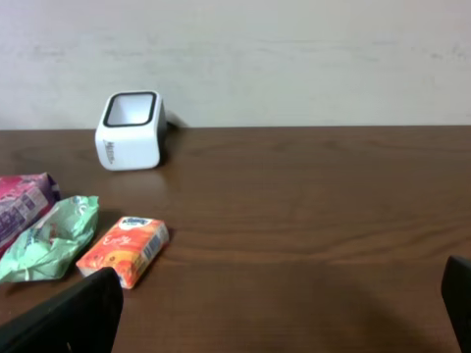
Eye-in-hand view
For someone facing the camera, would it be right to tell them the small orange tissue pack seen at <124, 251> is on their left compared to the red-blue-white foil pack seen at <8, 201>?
Yes

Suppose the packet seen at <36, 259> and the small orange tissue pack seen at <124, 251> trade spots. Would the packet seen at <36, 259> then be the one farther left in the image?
No

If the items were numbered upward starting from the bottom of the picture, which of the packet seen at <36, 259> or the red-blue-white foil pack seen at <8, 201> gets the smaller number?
The packet

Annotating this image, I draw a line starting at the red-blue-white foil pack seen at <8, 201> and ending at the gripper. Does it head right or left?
Right

